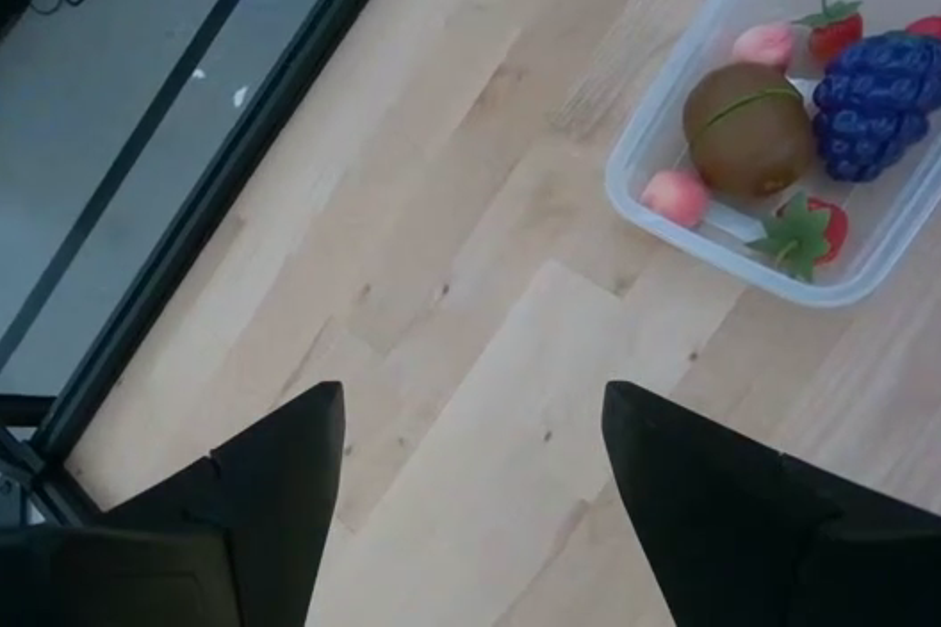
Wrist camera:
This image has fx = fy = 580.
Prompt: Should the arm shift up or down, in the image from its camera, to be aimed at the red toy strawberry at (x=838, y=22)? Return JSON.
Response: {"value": "up"}

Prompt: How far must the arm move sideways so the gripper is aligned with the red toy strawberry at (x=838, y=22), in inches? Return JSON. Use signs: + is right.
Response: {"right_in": 7.3}

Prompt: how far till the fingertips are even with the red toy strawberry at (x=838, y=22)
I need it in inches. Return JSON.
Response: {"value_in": 8.2}

